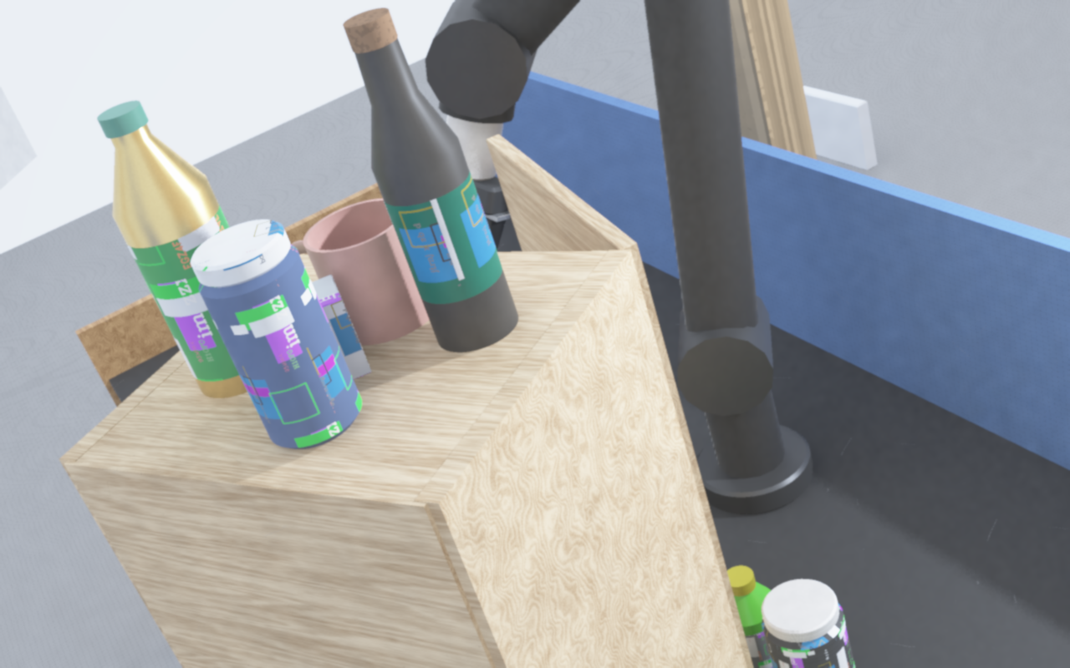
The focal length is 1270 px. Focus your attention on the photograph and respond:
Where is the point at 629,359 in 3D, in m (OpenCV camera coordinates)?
(0.069, 0.019, 0.928)

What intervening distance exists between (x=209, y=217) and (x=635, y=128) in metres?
1.179

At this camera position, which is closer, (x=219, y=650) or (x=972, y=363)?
(x=219, y=650)

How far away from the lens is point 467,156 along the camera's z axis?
4.592ft

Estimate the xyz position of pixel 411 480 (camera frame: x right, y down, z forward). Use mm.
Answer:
(-74, 88, 757)

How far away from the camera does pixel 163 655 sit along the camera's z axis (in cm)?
268.1

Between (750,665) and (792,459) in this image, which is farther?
(792,459)

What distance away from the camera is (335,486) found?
0.775 meters

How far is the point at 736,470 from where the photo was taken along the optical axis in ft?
5.060

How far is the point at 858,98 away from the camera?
407.6 cm

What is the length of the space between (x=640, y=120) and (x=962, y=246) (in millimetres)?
638

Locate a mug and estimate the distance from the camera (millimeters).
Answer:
(366, 270), 884 millimeters

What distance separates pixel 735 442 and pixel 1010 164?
226.2cm

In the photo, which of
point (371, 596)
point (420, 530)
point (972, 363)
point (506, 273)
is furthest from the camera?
point (972, 363)

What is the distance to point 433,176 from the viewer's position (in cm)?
80.3

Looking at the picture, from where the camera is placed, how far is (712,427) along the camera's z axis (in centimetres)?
152.9

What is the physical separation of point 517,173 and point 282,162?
4155mm

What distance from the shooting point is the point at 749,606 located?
1.263 metres
